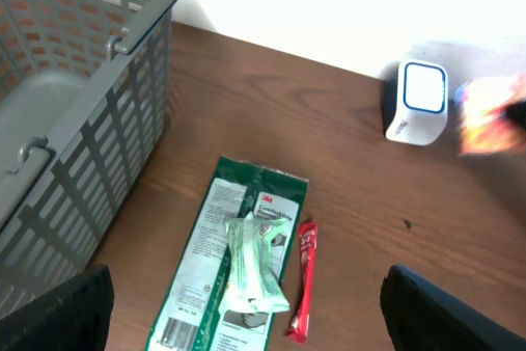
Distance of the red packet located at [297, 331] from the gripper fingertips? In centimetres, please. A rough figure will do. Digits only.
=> 35
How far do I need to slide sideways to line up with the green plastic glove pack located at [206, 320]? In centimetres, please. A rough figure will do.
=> 4 left
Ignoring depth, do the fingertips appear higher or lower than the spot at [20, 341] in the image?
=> higher
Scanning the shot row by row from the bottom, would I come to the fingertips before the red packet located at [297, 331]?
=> no
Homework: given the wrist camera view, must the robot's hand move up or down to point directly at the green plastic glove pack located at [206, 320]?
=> down
